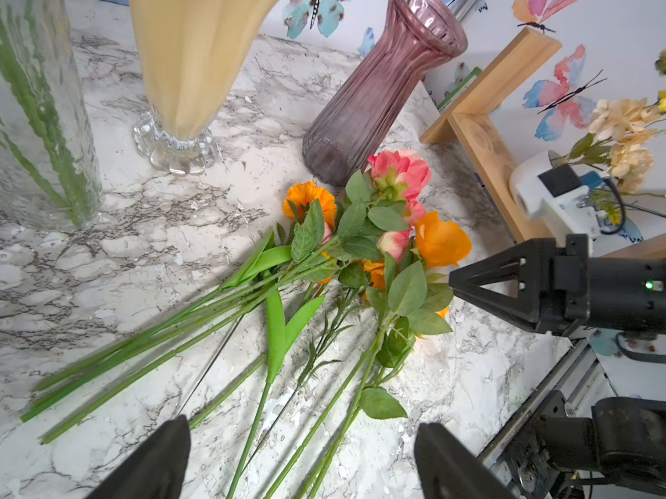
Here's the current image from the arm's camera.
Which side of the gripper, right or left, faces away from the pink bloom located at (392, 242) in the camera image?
Left
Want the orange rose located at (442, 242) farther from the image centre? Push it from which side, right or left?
Left
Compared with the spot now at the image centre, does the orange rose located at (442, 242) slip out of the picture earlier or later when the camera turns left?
Earlier
